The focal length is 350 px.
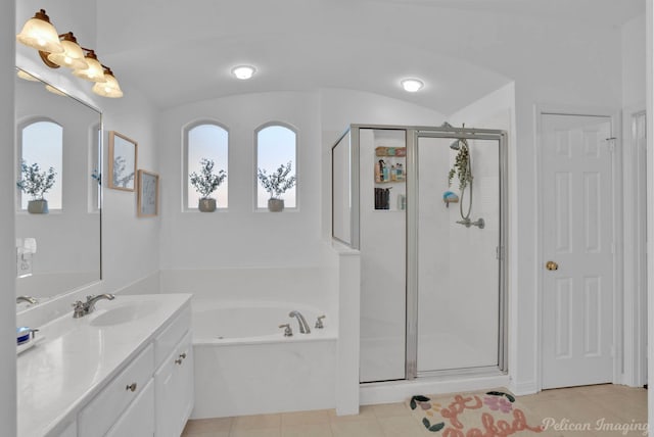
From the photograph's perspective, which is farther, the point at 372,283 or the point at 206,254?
the point at 206,254

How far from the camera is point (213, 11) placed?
2336 mm

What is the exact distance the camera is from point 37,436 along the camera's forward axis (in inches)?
33.6

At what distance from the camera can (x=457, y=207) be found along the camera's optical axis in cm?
294

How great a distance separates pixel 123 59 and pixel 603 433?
12.8 feet

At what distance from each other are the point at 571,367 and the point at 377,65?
112 inches

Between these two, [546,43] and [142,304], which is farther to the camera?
[546,43]

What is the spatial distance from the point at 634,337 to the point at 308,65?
334 centimetres

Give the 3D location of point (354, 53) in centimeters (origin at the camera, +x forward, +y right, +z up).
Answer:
(276, 21, 129)

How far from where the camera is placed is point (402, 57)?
109 inches

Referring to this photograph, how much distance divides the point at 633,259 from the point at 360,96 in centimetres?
269

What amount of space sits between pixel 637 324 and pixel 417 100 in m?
2.61

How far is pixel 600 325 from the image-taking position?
2750 millimetres

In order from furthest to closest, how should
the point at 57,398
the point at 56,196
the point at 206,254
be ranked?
1. the point at 206,254
2. the point at 56,196
3. the point at 57,398

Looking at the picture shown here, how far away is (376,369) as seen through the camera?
263 centimetres

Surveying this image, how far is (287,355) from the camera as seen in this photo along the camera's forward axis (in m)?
2.37

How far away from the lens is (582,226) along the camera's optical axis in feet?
8.93

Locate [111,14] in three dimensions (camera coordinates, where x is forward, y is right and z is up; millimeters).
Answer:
(2285, -1392, 1319)

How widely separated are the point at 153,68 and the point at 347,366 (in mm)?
2576

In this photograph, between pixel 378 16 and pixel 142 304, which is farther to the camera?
pixel 378 16

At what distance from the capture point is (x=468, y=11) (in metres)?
2.56

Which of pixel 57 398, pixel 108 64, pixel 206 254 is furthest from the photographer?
pixel 206 254

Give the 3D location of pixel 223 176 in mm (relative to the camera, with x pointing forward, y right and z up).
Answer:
(3641, -1069, 437)
